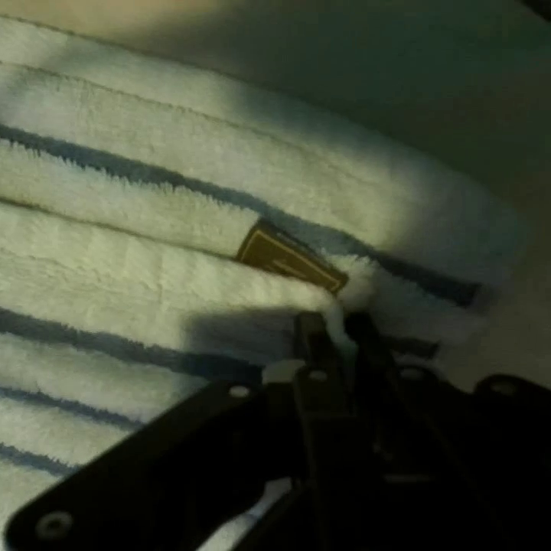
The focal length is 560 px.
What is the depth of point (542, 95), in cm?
17.9
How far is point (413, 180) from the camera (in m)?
0.156
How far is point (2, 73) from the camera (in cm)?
16.5
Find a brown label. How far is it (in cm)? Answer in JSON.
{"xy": [291, 256], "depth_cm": 15.8}
